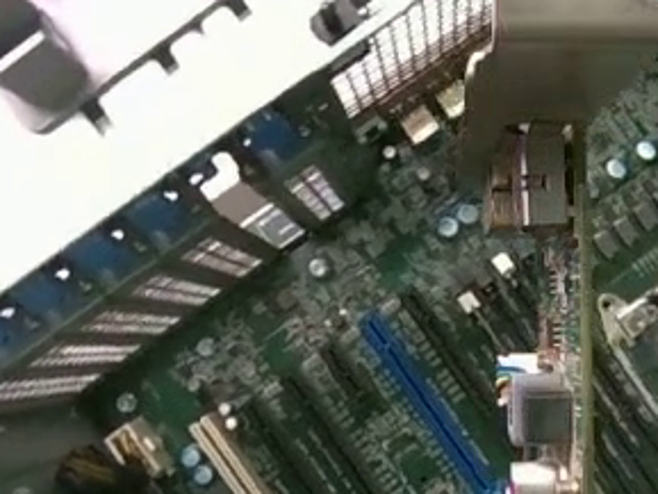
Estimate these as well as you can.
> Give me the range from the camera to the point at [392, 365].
37.1 centimeters.
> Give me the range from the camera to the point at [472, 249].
38.0 centimeters.
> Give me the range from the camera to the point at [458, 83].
37.5 centimeters.
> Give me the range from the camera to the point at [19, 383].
31.3 centimeters.
